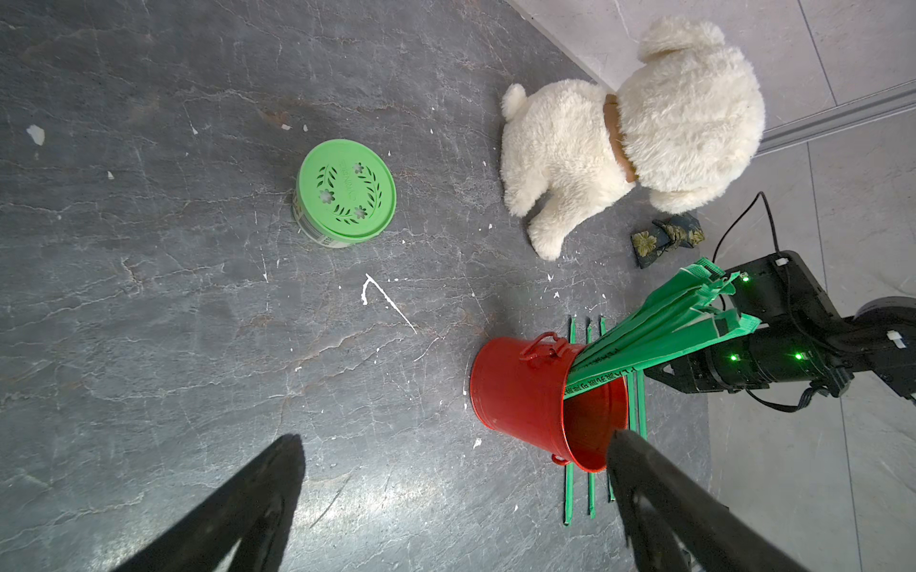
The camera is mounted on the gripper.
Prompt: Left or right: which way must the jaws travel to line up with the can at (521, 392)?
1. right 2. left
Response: 1

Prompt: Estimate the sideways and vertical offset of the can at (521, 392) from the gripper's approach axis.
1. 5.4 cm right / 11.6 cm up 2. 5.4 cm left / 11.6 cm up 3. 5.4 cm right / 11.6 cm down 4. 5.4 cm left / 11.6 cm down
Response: 3

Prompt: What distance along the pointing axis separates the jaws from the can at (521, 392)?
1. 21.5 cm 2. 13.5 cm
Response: 2

